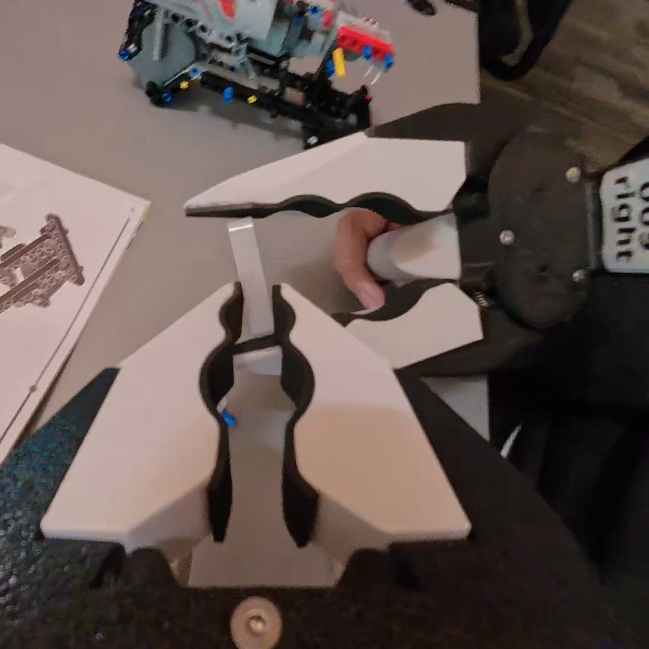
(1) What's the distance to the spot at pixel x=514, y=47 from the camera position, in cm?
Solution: The range from the camera to the spot at pixel x=514, y=47 is 111.0 cm.
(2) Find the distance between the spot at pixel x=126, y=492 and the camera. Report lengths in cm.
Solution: The distance between the lens and the spot at pixel x=126, y=492 is 6.4 cm.
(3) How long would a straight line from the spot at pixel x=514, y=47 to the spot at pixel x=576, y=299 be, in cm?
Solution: As the crow flies, the spot at pixel x=514, y=47 to the spot at pixel x=576, y=299 is 116.8 cm.
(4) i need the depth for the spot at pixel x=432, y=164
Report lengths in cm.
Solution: The depth of the spot at pixel x=432, y=164 is 15.9 cm.
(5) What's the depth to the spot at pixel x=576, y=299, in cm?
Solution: Looking through the camera, the spot at pixel x=576, y=299 is about 19.1 cm away.
